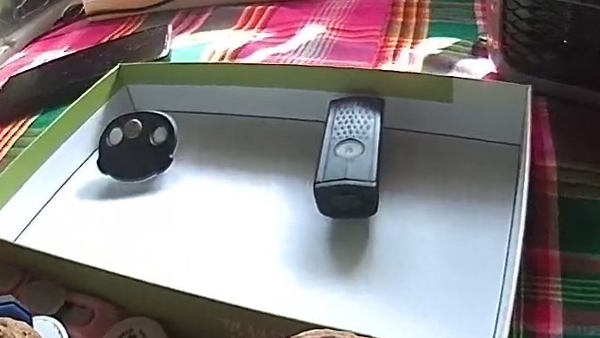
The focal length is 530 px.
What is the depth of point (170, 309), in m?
0.177
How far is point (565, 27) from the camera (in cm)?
24.0
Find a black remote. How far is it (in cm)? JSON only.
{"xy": [348, 165], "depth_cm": 22.1}
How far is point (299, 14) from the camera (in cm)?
40.4
